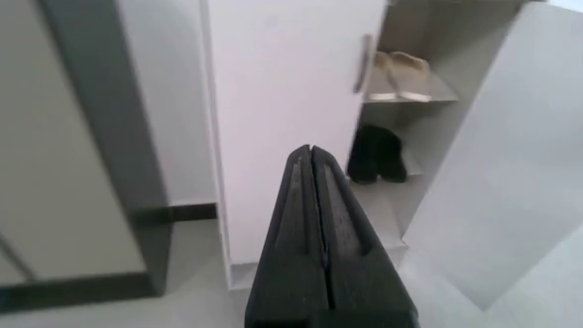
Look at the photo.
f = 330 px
Comparing point (434, 118) and point (560, 225), the smaller distance from the camera belongs to point (560, 225).
Between point (444, 164) and point (528, 121), the more distant from the lens is point (444, 164).
In the real scene, point (228, 261) and point (148, 198) are separated by 23.5 cm, point to point.
Along the camera's viewing axis, point (228, 261) is 75.1 cm out.
The distance from point (434, 118) to point (444, 164) is 10.8 cm.
From the lens, point (425, 115) is about 75.6 cm away.
